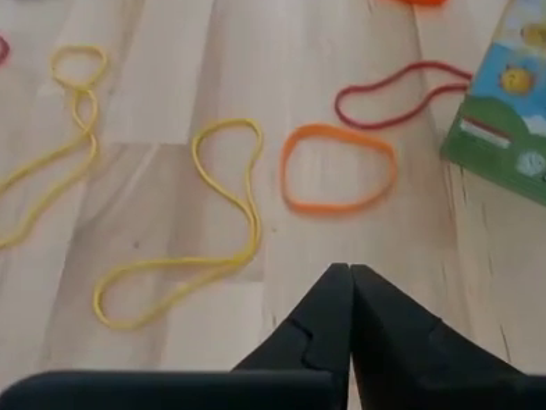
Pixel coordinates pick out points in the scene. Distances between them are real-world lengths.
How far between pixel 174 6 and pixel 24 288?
204 millimetres

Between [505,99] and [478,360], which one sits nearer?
[478,360]

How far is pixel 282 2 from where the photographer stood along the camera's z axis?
1.023 ft

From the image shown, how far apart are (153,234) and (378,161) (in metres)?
0.121

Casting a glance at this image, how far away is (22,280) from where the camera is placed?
212mm

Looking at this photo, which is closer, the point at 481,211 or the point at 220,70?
the point at 481,211

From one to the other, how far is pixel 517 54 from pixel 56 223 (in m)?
0.222

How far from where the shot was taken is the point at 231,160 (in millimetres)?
242

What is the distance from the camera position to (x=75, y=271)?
0.700ft

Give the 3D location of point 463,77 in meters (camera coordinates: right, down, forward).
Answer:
(0.118, -0.080, 0.269)

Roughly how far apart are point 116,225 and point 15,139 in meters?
0.084

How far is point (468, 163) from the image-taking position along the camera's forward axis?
0.229m

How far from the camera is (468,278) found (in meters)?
0.202

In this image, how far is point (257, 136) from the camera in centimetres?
25.0

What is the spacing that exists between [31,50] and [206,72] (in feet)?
0.366

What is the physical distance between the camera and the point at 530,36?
0.166 meters

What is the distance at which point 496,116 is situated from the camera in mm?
199

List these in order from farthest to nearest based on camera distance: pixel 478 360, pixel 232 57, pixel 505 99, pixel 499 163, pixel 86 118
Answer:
pixel 232 57, pixel 86 118, pixel 499 163, pixel 505 99, pixel 478 360

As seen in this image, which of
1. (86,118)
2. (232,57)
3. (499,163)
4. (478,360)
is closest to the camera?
(478,360)

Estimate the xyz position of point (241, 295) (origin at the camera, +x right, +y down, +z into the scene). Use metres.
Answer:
(-0.014, 0.040, 0.204)

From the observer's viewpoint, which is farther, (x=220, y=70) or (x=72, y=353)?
(x=220, y=70)

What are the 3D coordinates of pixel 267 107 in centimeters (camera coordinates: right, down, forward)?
(-0.3, -5.6, 26.1)

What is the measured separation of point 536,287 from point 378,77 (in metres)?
0.149
